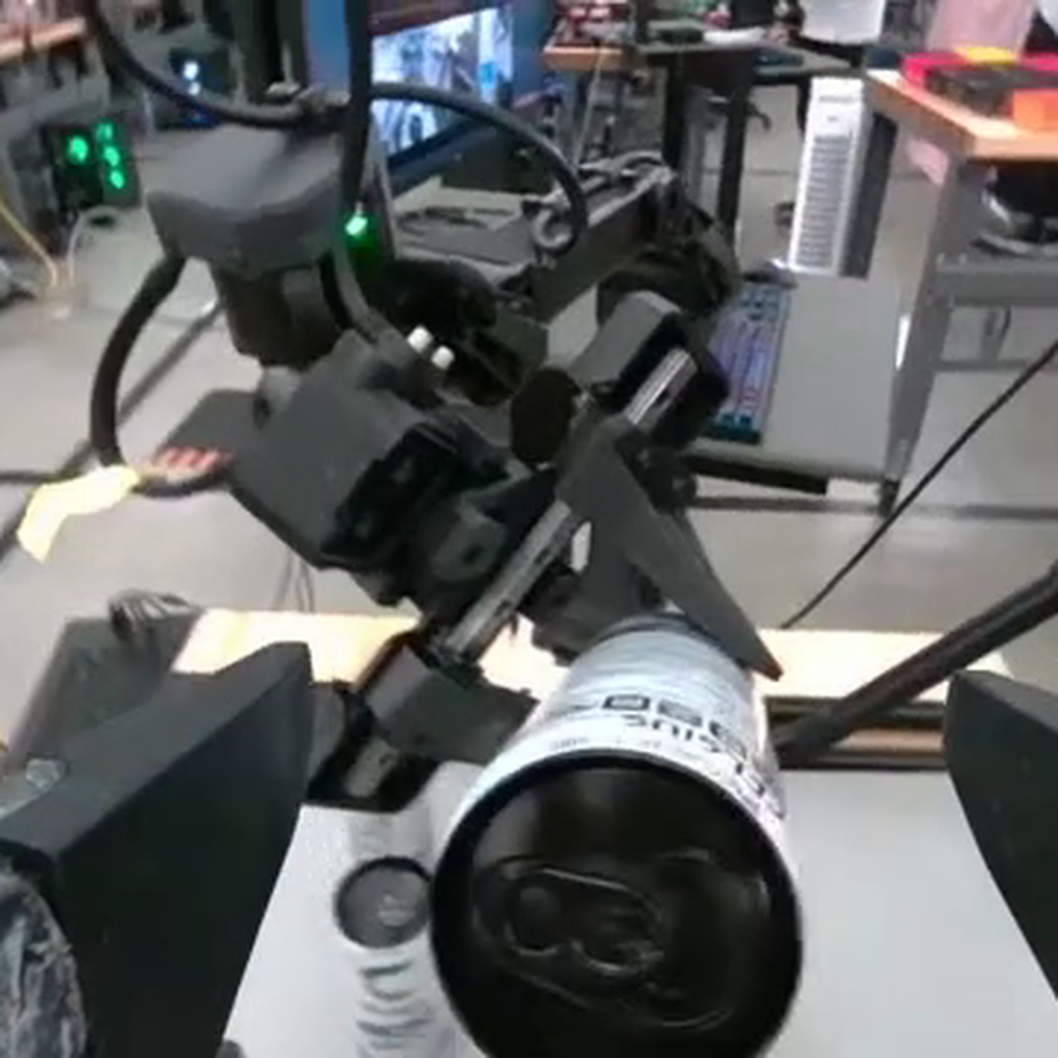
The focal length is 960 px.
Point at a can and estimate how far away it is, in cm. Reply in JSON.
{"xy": [618, 936], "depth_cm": 13.4}
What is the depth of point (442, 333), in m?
0.34
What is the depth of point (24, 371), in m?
3.23
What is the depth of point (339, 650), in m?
0.86
